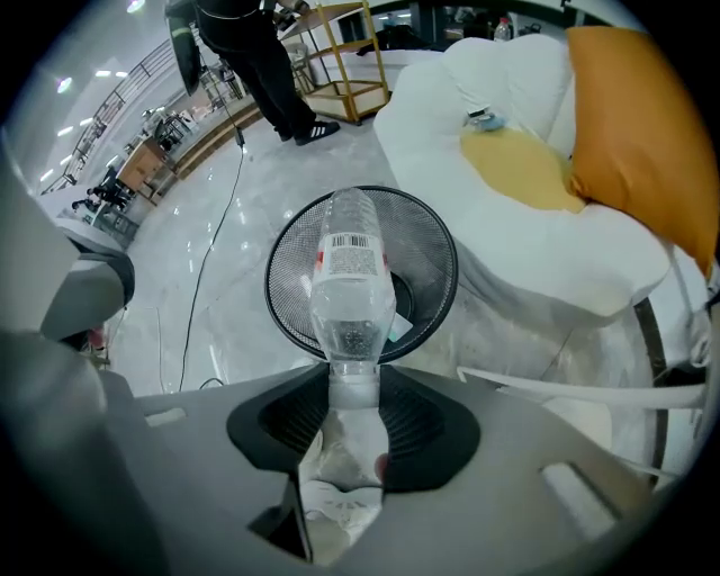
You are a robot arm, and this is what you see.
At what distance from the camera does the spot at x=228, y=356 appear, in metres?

0.471

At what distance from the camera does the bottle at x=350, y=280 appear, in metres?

0.118

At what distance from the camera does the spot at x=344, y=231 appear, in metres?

0.140

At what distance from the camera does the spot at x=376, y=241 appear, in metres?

0.139

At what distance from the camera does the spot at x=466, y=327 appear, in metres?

0.372

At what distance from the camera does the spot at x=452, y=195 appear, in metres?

0.300

